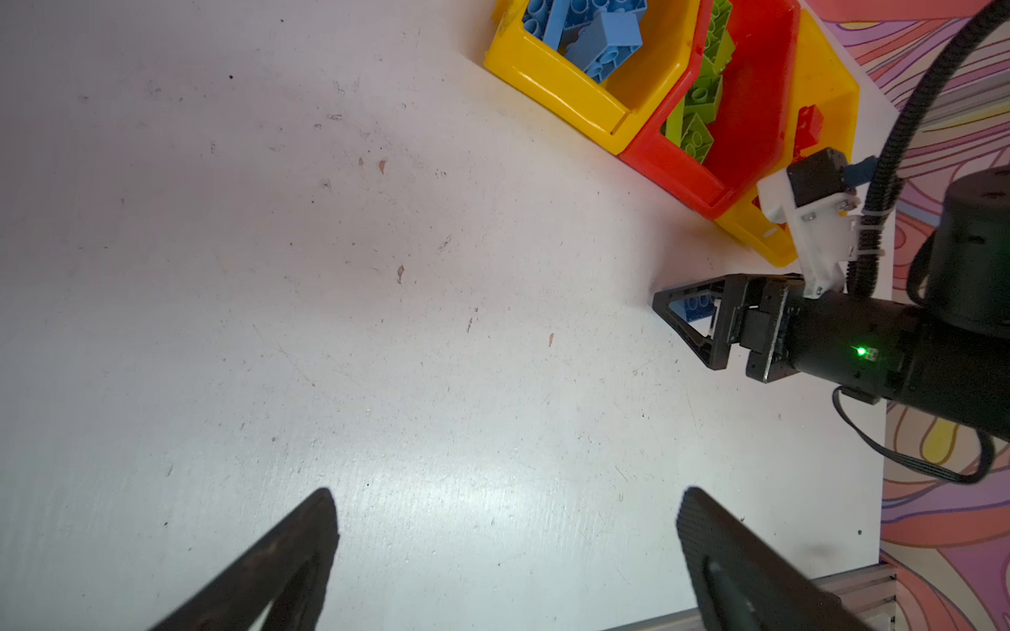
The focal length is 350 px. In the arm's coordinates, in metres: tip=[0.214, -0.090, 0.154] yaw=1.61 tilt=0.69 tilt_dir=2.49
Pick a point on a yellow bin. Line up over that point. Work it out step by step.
Yellow bin: pixel (608, 110)
Where the gripper would land: (396, 407)
Gap right in the image ≈ 0.136 m
Gap up in the image ≈ 0.192 m
Image right, in the arm's axes = (cos(yaw), sin(yaw)) = (cos(1.61), sin(1.61)) = (-0.039, 0.999)
Image up, in the arm's axes = (-sin(yaw), cos(yaw)) = (-0.999, -0.039)
Move = gap right * image right + gap up * image up = 0.136 * (-0.039, 0.999) + 0.192 * (-0.999, -0.039) = (-0.197, 0.128) m
New position = tip + move = (0.214, -0.090) + (-0.197, 0.128) = (0.017, 0.038) m
Distance to move = sqrt((-0.197)^2 + 0.128^2) = 0.235 m
Lined up already (within 0.02 m)? 0.235 >= 0.02, so no
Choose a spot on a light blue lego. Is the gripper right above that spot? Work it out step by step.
Light blue lego: pixel (608, 40)
Where the gripper would land: (396, 407)
Gap right in the image ≈ 0.113 m
Gap up in the image ≈ 0.216 m
Image right, in the arm's axes = (cos(yaw), sin(yaw)) = (cos(1.61), sin(1.61)) = (-0.039, 0.999)
Image up, in the arm's axes = (-sin(yaw), cos(yaw)) = (-0.999, -0.039)
Move = gap right * image right + gap up * image up = 0.113 * (-0.039, 0.999) + 0.216 * (-0.999, -0.039) = (-0.220, 0.104) m
New position = tip + move = (0.214, -0.090) + (-0.220, 0.104) = (-0.006, 0.014) m
Distance to move = sqrt((-0.220)^2 + 0.104^2) = 0.243 m
Lined up (within 0.02 m)? 0.243 >= 0.02, so no
